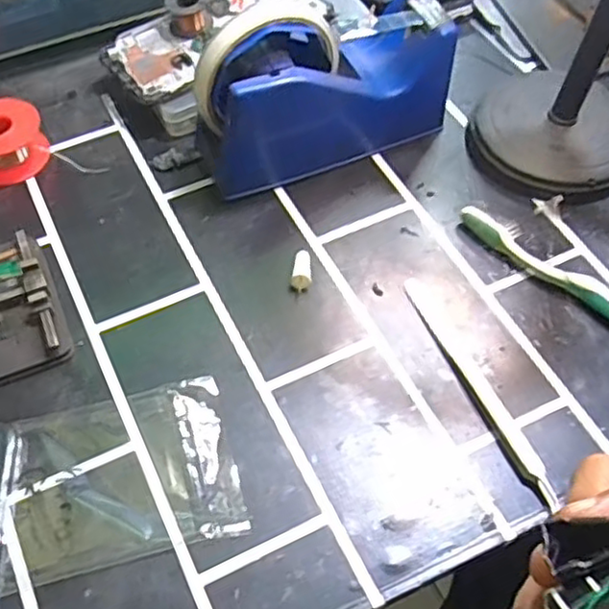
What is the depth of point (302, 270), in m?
0.381
